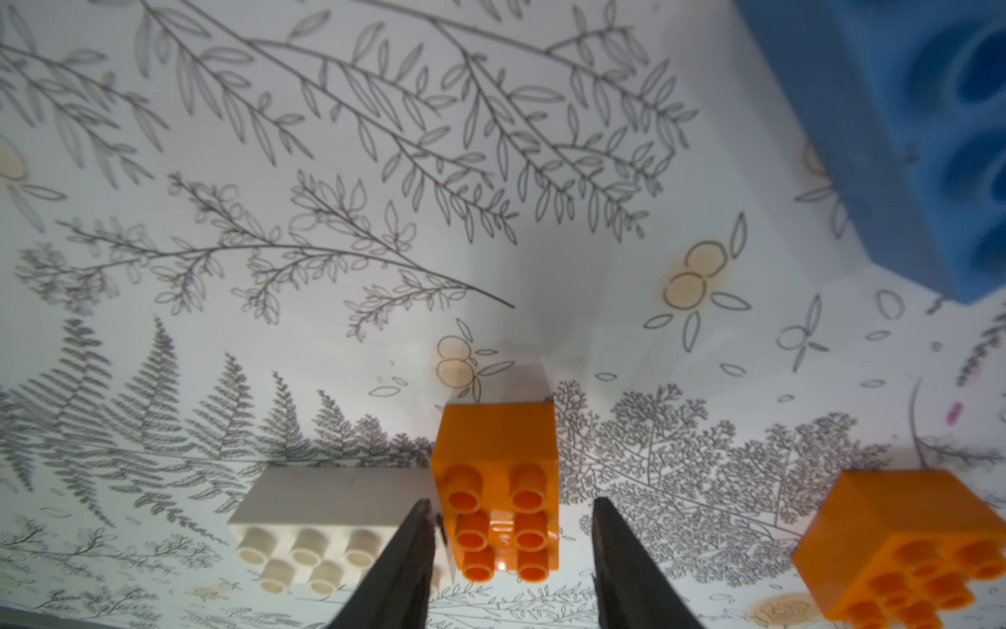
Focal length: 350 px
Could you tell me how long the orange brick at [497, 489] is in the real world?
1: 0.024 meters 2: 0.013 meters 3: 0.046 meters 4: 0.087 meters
3
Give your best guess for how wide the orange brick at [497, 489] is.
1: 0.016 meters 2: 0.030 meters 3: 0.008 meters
2
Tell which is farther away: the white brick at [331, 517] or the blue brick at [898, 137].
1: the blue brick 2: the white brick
2
